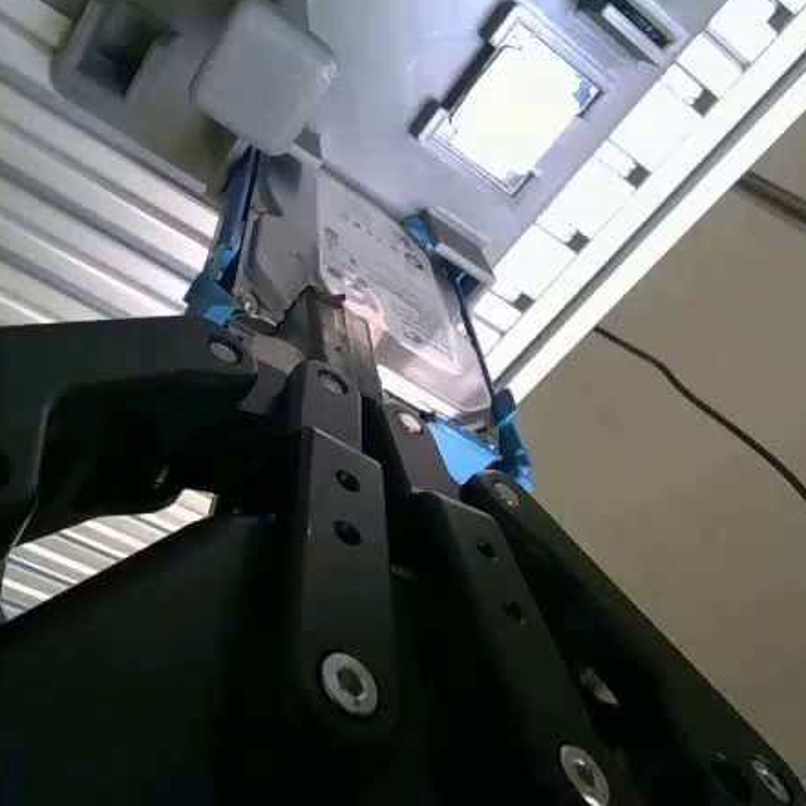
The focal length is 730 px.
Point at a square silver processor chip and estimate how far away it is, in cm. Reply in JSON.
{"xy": [510, 116], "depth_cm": 29.9}
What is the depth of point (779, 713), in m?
2.038
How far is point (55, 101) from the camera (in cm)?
31.7
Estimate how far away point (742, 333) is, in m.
1.326
